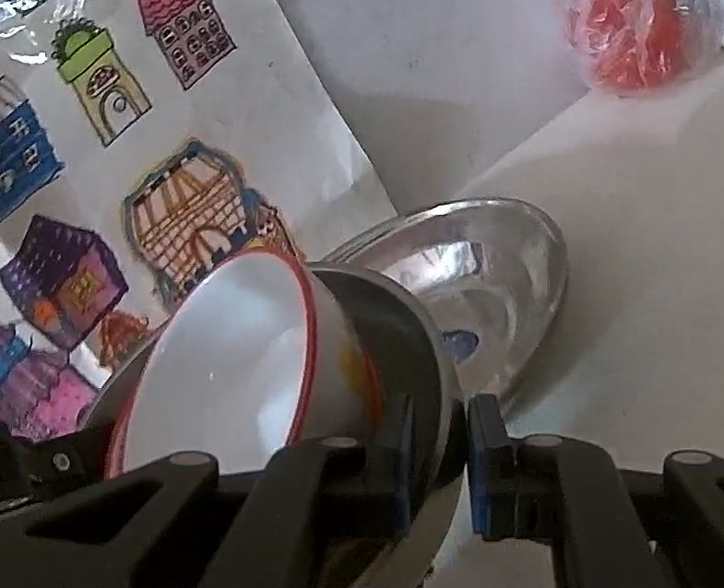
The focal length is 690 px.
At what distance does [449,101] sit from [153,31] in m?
0.173

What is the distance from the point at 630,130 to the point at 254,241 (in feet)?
0.707

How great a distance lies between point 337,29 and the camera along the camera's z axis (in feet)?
1.147

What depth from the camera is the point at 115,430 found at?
0.186 m

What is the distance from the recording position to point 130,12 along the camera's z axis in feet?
1.003

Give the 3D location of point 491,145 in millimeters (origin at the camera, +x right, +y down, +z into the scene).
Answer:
(77, -90, 402)

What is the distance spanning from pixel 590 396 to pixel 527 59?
23.4cm

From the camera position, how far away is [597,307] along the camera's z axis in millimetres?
272

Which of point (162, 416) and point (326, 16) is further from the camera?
point (326, 16)

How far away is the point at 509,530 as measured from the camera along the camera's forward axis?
101 millimetres

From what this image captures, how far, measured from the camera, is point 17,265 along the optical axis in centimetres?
32.5

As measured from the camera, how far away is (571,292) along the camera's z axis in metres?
0.287

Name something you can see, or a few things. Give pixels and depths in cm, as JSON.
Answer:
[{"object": "bowl", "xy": [242, 354], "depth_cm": 17.9}]

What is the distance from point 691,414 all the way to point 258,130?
253 mm

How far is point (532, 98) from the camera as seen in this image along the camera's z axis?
399 millimetres

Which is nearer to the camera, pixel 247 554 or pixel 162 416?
pixel 247 554

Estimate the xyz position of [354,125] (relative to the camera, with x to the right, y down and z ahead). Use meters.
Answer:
(-0.005, -0.093, 0.372)

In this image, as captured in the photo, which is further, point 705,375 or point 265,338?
point 705,375
